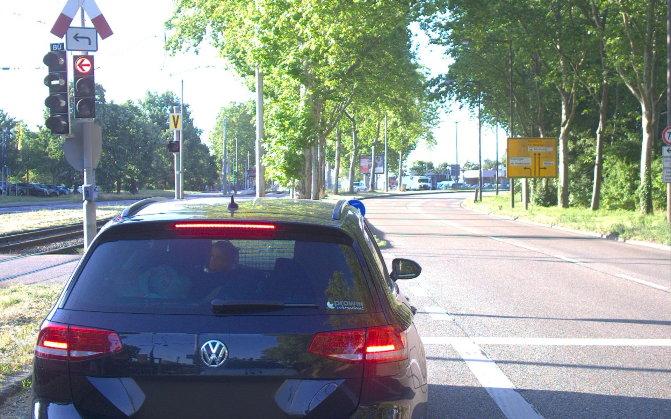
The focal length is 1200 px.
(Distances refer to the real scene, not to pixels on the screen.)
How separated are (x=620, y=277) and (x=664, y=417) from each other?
13306mm

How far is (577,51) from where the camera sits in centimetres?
6406

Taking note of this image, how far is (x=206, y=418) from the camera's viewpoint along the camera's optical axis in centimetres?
474

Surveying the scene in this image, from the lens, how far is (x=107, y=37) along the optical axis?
15501 millimetres

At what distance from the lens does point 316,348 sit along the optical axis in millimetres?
4836

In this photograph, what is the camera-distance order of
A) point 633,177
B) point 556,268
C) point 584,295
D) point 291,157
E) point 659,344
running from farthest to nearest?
1. point 633,177
2. point 291,157
3. point 556,268
4. point 584,295
5. point 659,344

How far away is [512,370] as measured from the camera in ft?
32.8

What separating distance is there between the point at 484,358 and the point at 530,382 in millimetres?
1270

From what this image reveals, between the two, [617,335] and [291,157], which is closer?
[617,335]

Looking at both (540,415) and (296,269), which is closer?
(296,269)

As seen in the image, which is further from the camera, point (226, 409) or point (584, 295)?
point (584, 295)

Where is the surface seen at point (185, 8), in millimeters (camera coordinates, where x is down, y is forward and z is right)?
(-9920, 60790, -7516)

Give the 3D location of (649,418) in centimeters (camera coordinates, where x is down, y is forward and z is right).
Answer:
(143, 805, 213)

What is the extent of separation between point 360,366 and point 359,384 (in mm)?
81

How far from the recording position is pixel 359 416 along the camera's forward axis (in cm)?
476

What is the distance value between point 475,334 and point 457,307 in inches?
110

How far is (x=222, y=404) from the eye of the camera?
4.76m

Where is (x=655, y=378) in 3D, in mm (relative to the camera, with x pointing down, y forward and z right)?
(1397, 9725, 2618)

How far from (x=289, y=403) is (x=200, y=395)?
358mm

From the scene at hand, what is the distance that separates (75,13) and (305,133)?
2578 centimetres

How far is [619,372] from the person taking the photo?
1015cm

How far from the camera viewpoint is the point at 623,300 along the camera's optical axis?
16681mm

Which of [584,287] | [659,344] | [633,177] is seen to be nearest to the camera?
[659,344]
